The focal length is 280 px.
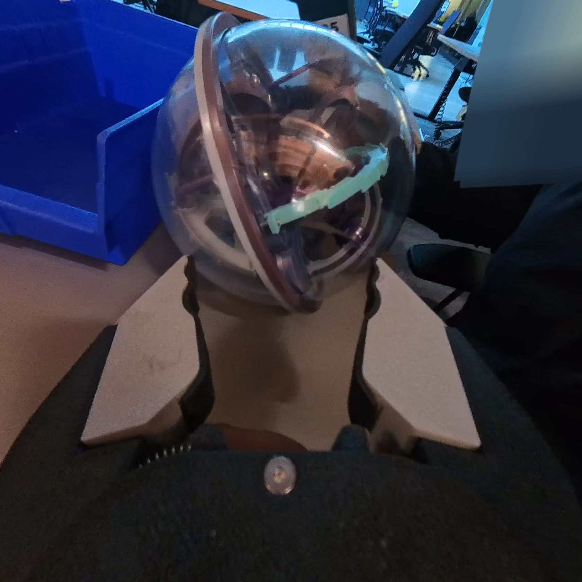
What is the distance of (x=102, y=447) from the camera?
58 mm

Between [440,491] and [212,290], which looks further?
[212,290]

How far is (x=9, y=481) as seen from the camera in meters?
0.052

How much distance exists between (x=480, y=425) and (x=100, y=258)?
211 millimetres

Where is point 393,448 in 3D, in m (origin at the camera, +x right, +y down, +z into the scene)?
(0.024, 0.037, 0.068)

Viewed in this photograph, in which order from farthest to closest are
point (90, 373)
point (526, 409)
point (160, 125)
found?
point (526, 409) > point (160, 125) > point (90, 373)

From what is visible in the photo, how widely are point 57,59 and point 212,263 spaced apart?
0.368 meters

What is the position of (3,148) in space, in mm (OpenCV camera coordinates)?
(-273, -136, 249)

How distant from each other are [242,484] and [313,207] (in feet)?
0.293

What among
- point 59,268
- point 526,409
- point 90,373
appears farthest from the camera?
point 526,409

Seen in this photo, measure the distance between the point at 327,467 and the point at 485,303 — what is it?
11.70 inches

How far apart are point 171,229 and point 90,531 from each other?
0.386 ft

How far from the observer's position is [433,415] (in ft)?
0.215

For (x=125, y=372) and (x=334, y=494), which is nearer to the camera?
(x=334, y=494)

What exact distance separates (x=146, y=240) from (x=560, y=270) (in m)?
0.327

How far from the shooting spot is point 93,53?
1.070ft

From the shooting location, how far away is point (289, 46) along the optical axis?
11.8 cm

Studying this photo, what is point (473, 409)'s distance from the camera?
67 mm

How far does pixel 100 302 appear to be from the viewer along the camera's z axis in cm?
18.4

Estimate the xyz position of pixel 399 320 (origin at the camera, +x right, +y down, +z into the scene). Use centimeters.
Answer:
(3.5, 0.9, 9.2)

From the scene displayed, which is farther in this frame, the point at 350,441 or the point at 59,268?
the point at 59,268

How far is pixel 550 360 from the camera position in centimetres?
21.2

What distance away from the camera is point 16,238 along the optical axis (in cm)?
19.8
